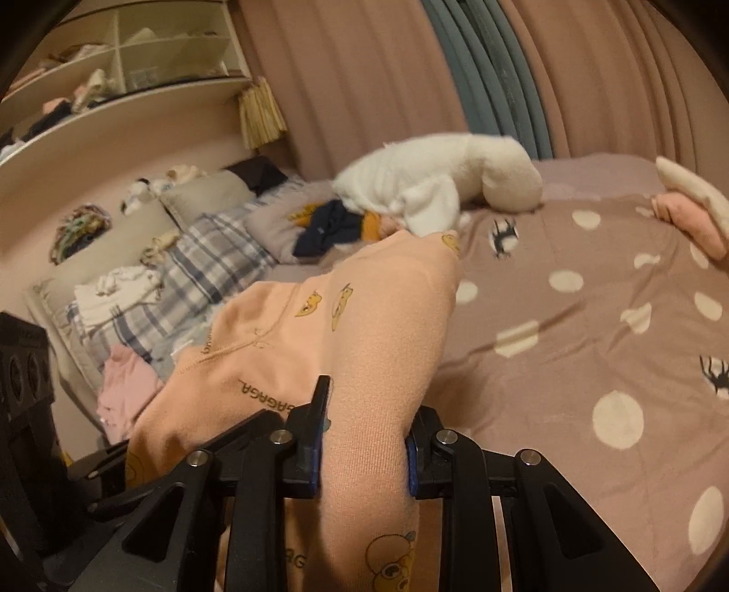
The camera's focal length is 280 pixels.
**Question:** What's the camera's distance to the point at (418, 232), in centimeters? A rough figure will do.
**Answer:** 59 cm

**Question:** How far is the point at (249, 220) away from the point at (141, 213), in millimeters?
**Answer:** 540 mm

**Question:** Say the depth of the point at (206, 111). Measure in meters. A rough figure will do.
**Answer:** 1.15 m

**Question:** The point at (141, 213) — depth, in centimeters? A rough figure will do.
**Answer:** 86 cm

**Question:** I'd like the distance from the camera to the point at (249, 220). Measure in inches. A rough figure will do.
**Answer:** 36 in

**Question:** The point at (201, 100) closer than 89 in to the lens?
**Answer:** yes

